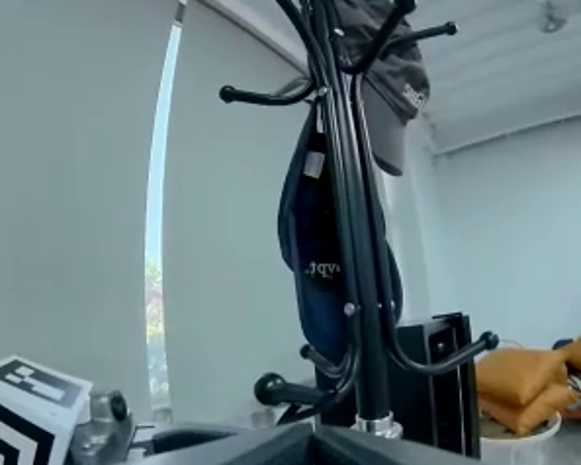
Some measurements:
The scene depth at pixel (245, 110) is 1.243 meters.
The scene depth at pixel (417, 372) is 0.246 meters.
The scene depth at pixel (182, 215) is 0.921 meters.
The scene depth at pixel (568, 407) is 0.903 meters.
